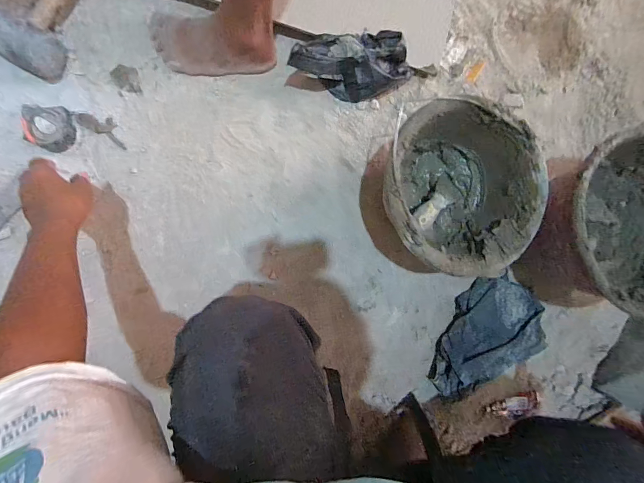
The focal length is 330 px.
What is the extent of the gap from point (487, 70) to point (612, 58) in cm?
27.7

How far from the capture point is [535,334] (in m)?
0.63

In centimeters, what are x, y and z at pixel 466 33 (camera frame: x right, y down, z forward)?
(28.4, -40.8, 64.6)

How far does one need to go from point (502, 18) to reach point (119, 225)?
83.6 centimetres

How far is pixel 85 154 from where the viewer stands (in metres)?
0.58

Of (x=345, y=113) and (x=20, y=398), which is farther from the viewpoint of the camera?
(x=345, y=113)

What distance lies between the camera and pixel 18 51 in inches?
20.19

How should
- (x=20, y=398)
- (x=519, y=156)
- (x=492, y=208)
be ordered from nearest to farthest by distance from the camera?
(x=20, y=398)
(x=519, y=156)
(x=492, y=208)

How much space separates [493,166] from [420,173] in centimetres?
11.9

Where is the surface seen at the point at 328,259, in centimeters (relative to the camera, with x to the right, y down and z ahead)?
(1.3, 3.5, 63.4)

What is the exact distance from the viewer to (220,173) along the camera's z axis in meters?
0.62

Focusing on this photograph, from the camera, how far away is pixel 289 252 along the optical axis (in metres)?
0.63

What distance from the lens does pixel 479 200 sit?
587 mm

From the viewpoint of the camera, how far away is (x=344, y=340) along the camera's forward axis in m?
0.65

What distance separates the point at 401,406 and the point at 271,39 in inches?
28.95

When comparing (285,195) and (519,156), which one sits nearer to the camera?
(519,156)

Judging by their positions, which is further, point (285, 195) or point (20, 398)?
point (285, 195)

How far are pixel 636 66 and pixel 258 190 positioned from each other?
822 mm

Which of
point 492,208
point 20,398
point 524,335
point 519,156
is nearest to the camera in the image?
point 20,398

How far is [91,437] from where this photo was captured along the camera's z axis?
0.23m

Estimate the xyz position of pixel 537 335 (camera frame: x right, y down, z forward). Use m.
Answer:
(0.414, 0.180, 0.633)

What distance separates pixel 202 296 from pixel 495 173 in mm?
557

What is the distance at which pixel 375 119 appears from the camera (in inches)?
24.85
